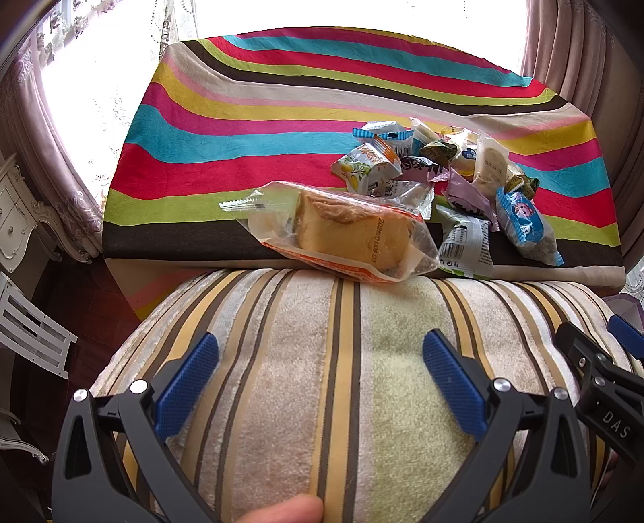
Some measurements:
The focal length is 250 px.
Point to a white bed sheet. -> not in the image
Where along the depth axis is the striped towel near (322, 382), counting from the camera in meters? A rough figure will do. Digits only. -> 0.09
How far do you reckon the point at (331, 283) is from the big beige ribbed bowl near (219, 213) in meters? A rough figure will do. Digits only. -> not in frame
